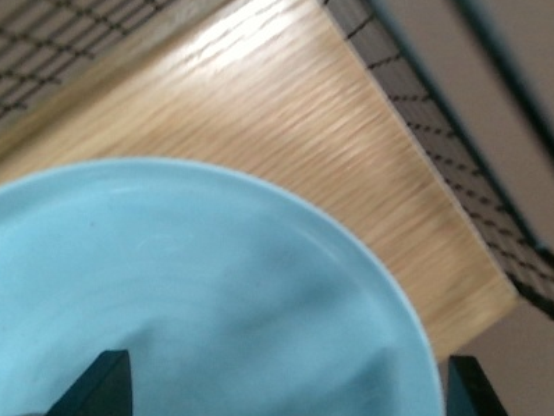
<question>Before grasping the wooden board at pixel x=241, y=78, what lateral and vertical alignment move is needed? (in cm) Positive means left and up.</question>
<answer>(1.8, 8.8)</answer>
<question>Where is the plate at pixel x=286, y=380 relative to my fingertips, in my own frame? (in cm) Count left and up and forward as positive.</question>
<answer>(0.3, -0.9, 0.8)</answer>
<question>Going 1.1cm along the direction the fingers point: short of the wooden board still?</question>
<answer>Yes</answer>
